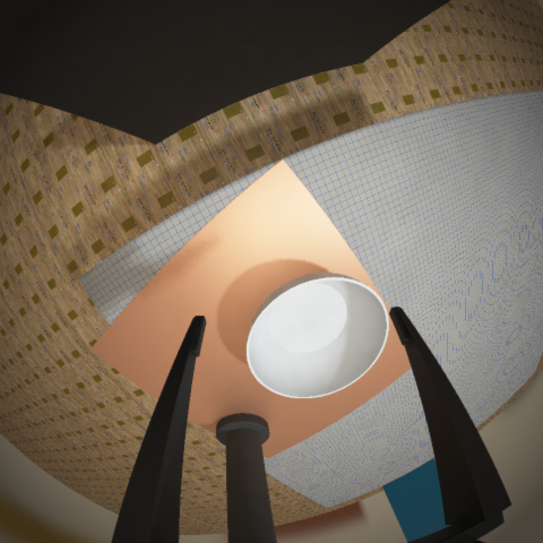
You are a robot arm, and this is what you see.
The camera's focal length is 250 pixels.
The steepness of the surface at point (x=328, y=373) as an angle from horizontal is 67 degrees.
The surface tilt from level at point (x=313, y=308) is 0 degrees.
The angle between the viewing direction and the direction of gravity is 21 degrees.
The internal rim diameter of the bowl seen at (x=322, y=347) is 6 inches.
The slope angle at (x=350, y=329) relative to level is 48 degrees.
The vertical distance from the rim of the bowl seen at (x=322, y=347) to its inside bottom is 2 inches.
